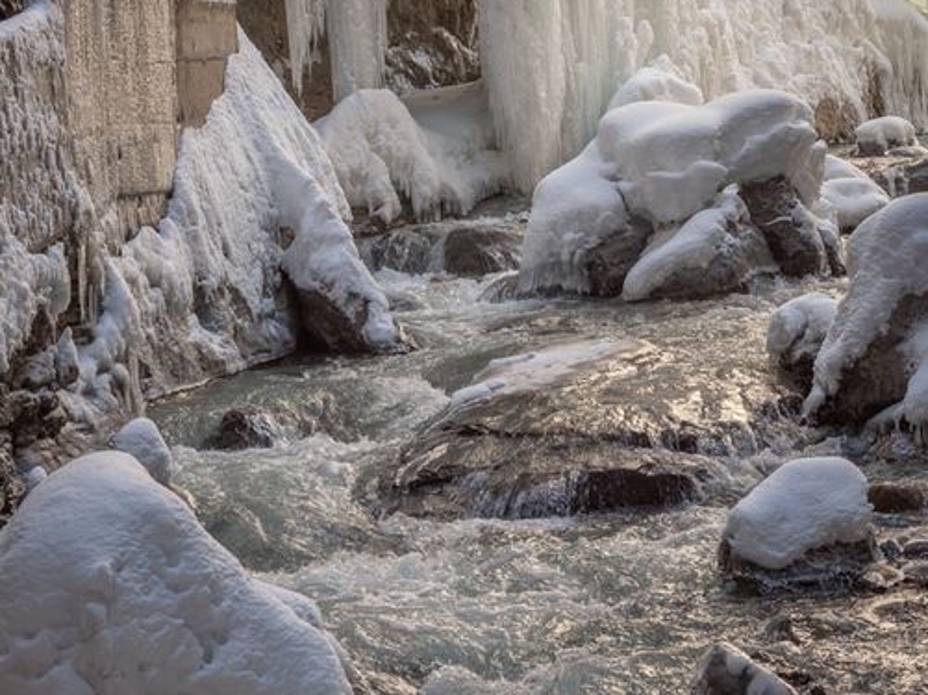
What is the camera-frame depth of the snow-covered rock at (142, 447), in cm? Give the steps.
Opposite edges: (112, 435), (172, 482)
Physical size across the line of sight ~ 22.0 cm
Size in pixels = sqrt((172 - 112)**2 + (482 - 435)**2) = 76 px
Focal length ~ 1830 px
Depth = focal length * physical size / size in pixels = 1830 * 22.0 / 76 = 529.7 cm
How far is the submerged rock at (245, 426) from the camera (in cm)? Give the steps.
Opposite edges: (207, 435), (298, 435)
Physical size across the line of sight ~ 36.2 cm
Size in pixels = 298 - 207 = 91 px
Depth = focal length * physical size / size in pixels = 1830 * 36.2 / 91 = 728.0 cm
